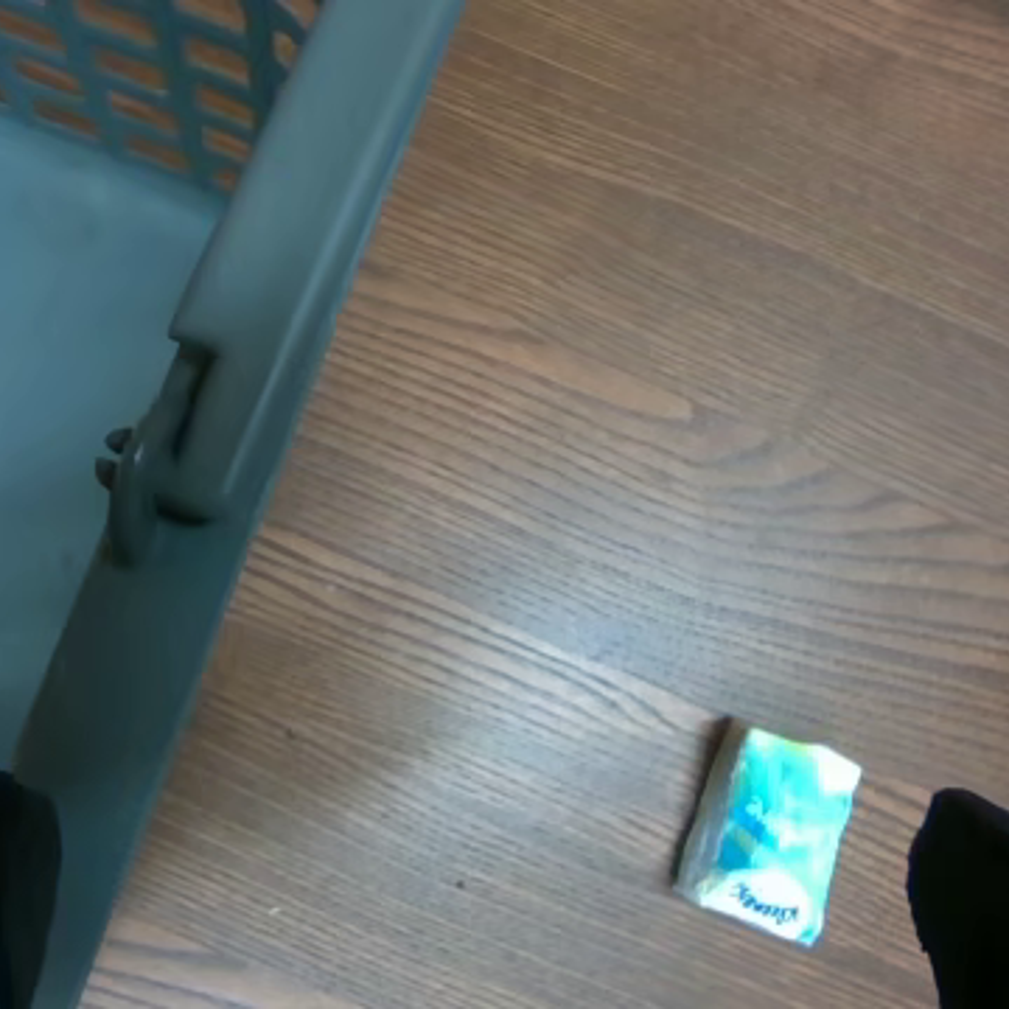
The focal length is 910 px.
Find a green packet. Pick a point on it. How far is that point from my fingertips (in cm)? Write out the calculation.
Where the fingertips would meet: pixel (465, 830), depth ~ 9.5 cm
Green packet: pixel (772, 814), depth ~ 35.2 cm
Ahead = object depth - fingertip depth = 35.2 - 9.5 = 25.7 cm
Right of the fingertips ~ 11.6 cm
Down from the fingertips ~ 8.5 cm
Total distance = sqrt(ahead**2 + right**2 + down**2) = sqrt(25.7**2 + 11.6**2 + 8.5**2) = 29.4 cm
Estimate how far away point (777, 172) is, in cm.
42.7
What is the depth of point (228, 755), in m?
0.364
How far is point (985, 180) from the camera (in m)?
0.439
